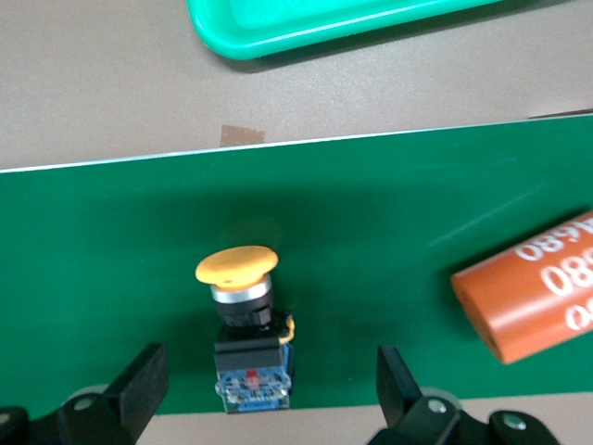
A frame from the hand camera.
the yellow button located at column 243, row 320 L/R: left
